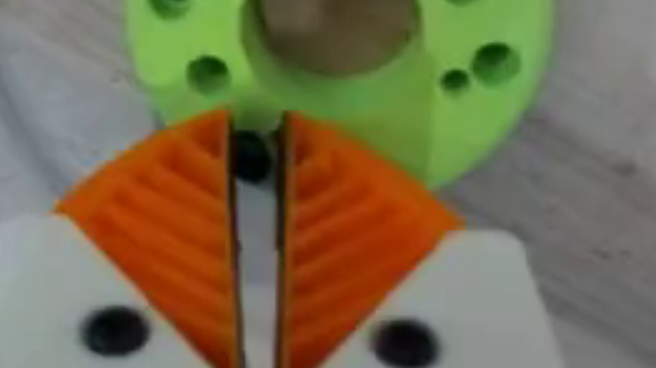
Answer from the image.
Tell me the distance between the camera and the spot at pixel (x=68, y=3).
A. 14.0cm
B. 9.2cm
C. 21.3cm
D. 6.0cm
C.

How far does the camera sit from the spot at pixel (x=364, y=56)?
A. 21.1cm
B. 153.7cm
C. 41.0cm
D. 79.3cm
A.

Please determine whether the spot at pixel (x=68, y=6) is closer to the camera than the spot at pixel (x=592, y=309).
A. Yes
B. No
A.

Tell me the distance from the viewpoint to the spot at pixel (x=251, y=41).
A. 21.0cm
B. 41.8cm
A.

